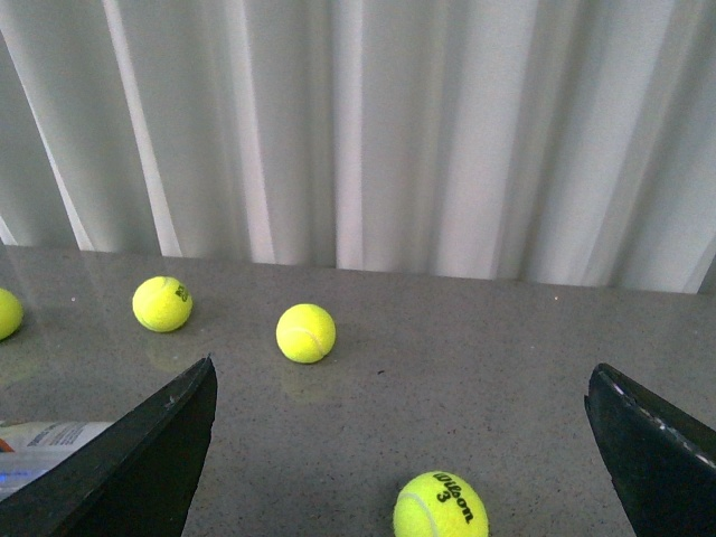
Let me check the distance from the surface at (194, 271) to the surface at (549, 462). Use mm. Answer in a sentence.
Answer: They're about 555 millimetres apart.
Which is the more faraway one, the surface at (418, 229) or the surface at (212, 499)? Answer in a sentence.
Answer: The surface at (418, 229) is further.
Depth-wise, how much farther is the surface at (194, 271) than the surface at (159, 397) (mm)? Tell me briefly.
Answer: Approximately 619 millimetres.
Depth reading at the surface at (689, 393) (mm)? Tell me briefly.
Answer: 496 millimetres.
I want to know how far the surface at (159, 397) is from the surface at (680, 312). Use mm. Tell me briefly.
Answer: ~747 millimetres
